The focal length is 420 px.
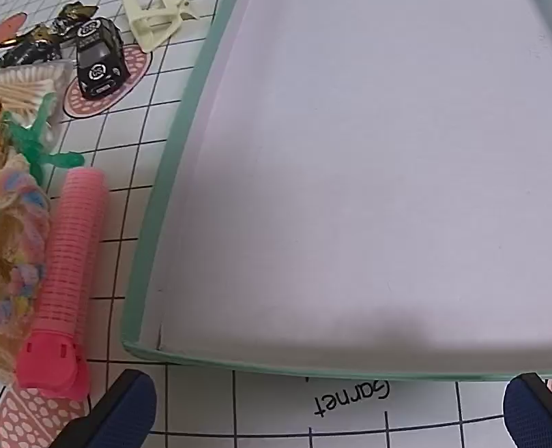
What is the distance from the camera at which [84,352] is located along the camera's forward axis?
16.5cm

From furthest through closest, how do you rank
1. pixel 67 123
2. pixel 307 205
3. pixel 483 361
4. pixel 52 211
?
pixel 67 123
pixel 52 211
pixel 307 205
pixel 483 361

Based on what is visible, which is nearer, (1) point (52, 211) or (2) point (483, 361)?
(2) point (483, 361)

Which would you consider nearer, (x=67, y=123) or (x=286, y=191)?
(x=286, y=191)

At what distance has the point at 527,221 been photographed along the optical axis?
16.5cm

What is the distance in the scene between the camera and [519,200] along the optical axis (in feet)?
0.558

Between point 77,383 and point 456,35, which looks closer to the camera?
point 77,383

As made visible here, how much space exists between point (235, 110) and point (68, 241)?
0.352 ft

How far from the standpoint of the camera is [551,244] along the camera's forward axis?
0.158 m

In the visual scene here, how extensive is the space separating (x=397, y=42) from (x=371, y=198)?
11.2 cm

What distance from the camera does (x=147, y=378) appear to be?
0.326 feet

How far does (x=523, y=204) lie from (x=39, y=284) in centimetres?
21.2

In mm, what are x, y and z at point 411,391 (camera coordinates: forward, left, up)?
(143, -50, -63)

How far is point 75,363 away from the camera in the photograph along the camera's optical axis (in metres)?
0.145

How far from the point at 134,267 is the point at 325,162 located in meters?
0.097

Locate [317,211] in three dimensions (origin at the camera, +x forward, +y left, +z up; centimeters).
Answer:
(18.2, -1.8, 0.5)

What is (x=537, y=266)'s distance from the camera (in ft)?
0.508

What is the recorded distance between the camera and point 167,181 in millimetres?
178

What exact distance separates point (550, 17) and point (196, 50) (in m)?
0.247

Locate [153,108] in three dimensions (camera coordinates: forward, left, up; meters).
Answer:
(0.232, 0.072, 0.068)

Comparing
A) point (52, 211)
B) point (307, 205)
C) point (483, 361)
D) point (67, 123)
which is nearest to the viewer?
point (483, 361)

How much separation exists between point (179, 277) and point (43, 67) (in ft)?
0.627

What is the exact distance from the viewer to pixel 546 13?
0.756 feet
